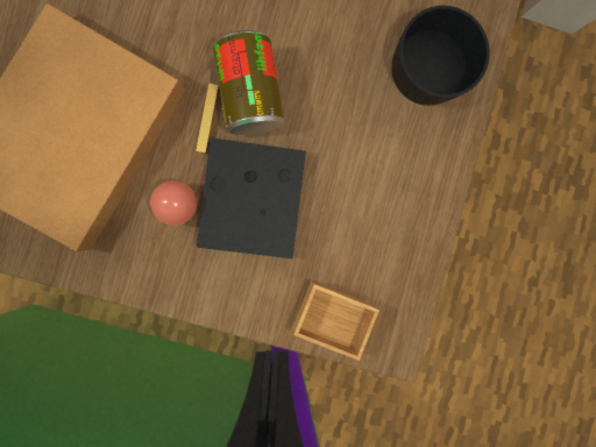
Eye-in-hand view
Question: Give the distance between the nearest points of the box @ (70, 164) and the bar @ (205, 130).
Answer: 3.1 centimetres

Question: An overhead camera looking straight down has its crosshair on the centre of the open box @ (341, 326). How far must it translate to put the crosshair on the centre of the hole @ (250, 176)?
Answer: 21.8 centimetres

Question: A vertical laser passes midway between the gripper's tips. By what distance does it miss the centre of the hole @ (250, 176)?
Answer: 12.3 centimetres

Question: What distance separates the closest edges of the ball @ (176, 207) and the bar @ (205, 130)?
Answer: 4.8 centimetres

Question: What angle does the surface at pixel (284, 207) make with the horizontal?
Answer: 0 degrees

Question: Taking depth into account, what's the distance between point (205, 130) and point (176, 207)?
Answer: 11.6 centimetres

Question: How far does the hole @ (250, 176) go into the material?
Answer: 0.7 centimetres

